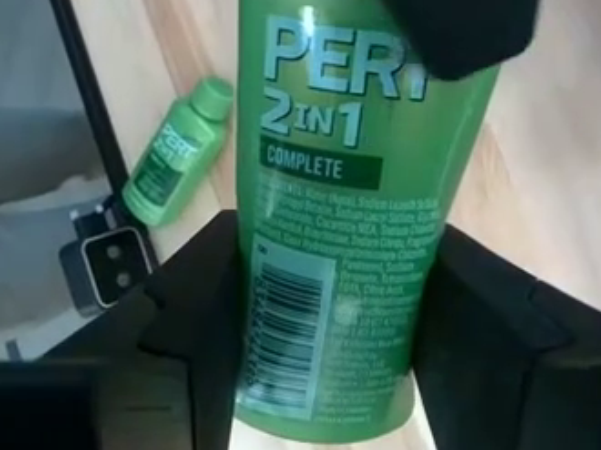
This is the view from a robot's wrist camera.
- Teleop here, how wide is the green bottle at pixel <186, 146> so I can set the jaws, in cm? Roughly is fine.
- 4 cm
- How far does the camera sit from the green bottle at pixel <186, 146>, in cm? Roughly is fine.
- 34 cm
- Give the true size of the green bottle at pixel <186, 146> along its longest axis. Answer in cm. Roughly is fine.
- 10 cm
